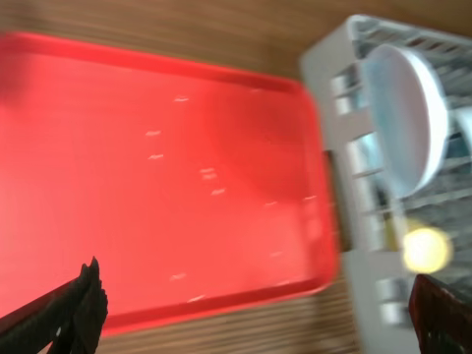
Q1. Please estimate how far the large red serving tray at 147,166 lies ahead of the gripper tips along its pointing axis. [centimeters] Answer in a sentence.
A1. Along the tool axis, the large red serving tray at 147,166 sits beyond the tool tip by 25.8 cm.

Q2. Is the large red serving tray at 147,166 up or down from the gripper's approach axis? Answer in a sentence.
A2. In gripper coordinates, the vertical direction toward the large red serving tray at 147,166 is down.

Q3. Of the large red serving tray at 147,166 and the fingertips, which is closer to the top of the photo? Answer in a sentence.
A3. The large red serving tray at 147,166 is closer to the top edge than the fingertips.

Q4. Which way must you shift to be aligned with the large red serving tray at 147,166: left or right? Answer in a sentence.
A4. The side of the gripper that the large red serving tray at 147,166 is on is the left.

